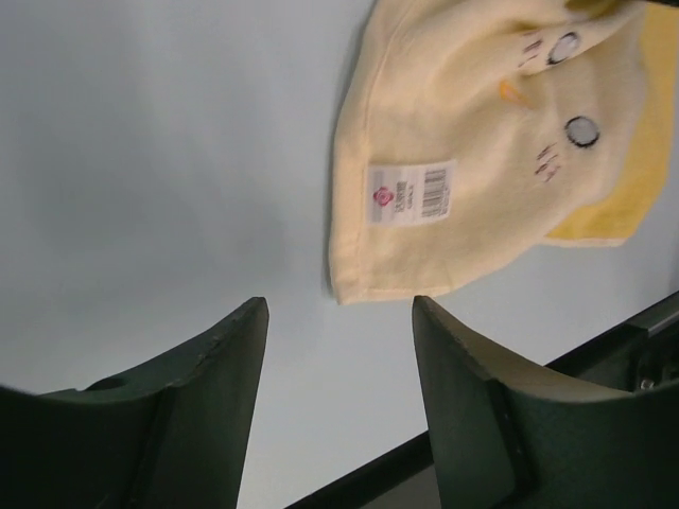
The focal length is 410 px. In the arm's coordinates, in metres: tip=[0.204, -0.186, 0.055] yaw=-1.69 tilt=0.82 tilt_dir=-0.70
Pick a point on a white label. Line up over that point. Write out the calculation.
White label: pixel (412, 192)
Where the gripper would land: (290, 276)
Offset right in the image ≈ 0.059 m
Offset up in the image ≈ 0.036 m
Image right, in the arm's axes = (cos(yaw), sin(yaw)) = (cos(-1.69), sin(-1.69)) = (-0.119, -0.993)
Image up, in the arm's axes = (-sin(yaw), cos(yaw)) = (0.993, -0.119)
Move = offset right * image right + offset up * image up = 0.059 * (-0.119, -0.993) + 0.036 * (0.993, -0.119) = (0.029, -0.063) m
New position = tip + move = (0.204, -0.186) + (0.029, -0.063) = (0.233, -0.249) m
Length of the move = sqrt(0.029^2 + (-0.063)^2) = 0.069 m
Already lined up (within 0.02 m)? 0.069 >= 0.02, so no
